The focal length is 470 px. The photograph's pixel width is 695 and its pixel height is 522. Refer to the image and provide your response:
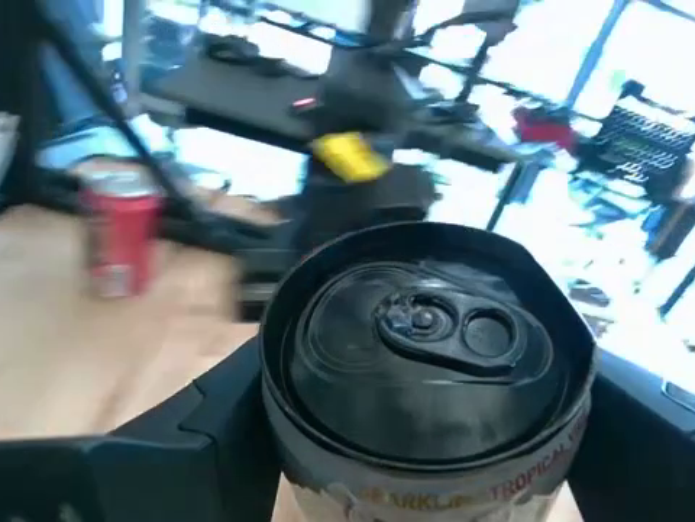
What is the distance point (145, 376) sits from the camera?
0.434 metres

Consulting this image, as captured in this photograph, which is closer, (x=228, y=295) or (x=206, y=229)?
(x=228, y=295)

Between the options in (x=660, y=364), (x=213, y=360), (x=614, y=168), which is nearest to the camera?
(x=213, y=360)

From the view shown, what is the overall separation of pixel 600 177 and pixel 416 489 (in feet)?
8.272

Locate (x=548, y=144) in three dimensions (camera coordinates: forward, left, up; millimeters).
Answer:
(2327, -1021, 592)

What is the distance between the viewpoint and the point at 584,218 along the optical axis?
3.383m

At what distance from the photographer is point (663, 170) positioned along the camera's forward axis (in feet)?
7.016

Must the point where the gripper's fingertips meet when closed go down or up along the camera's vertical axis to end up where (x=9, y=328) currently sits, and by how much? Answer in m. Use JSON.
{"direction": "down", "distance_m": 0.041}

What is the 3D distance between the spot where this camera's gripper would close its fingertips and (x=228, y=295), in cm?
48.2

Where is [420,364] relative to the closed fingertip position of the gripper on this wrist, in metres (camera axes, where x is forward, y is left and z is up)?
(-0.032, 0.007, 0.003)

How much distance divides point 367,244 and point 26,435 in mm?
382

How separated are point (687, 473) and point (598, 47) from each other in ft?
11.923

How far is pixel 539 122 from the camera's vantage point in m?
2.325

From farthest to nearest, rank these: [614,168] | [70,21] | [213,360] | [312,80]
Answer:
[614,168], [312,80], [70,21], [213,360]

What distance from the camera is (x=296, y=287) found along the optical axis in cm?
8.9

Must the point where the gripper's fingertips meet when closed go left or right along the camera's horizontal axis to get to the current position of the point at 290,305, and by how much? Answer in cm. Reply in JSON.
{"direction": "left", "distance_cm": 2.9}

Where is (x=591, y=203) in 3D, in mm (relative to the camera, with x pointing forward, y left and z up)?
(3333, -1793, 420)

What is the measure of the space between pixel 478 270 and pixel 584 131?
248.5 cm

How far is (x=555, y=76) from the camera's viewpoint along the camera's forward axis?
3.108 metres

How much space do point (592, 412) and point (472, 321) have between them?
24 millimetres

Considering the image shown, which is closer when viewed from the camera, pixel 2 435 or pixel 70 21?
pixel 2 435

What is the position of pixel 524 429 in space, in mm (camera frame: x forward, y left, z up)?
(68, -27, -25)

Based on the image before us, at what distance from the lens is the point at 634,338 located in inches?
103.12

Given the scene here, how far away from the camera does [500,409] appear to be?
7.0 cm

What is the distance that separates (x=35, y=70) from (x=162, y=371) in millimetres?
357

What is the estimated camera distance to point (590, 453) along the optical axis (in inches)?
2.95
